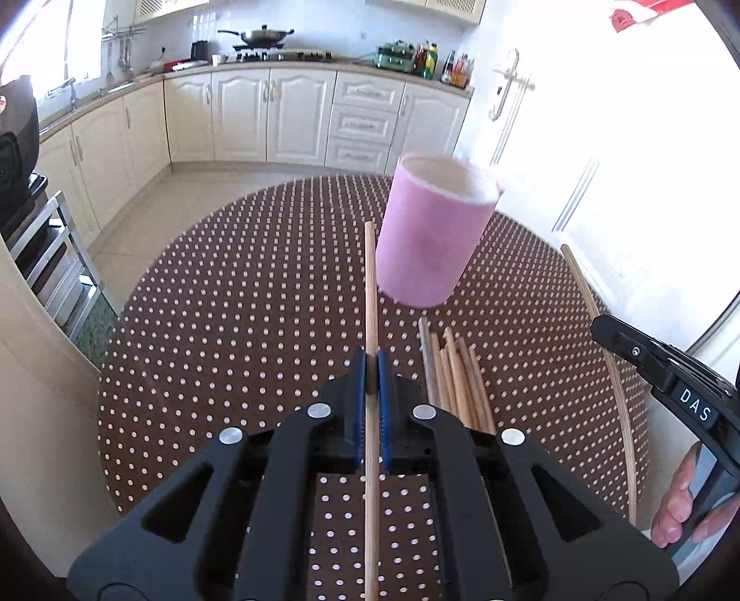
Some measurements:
Input: camera to the brown polka-dot cloth at (241, 324) distance pls
Give it in mm.
Output: ~203 mm
Input: Tell me how far it is between pixel (539, 86) and the pink cylindrical holder at (428, 241). Give it in mm.
Output: ~649 mm
Input: How much greater is the camera distance to the pink cylindrical holder at (428, 241) than to the wooden chopstick at (370, 287) in mm?
Output: ~46 mm
Input: Looking at this photo, what's the depth of pixel (335, 312) in mm?
Output: ~229 mm
Input: From where this photo was taken, how far away is pixel (539, 86) in mm?
Output: ~478 mm
Input: What's the depth to pixel (348, 325) in mm?
Output: ~223 mm
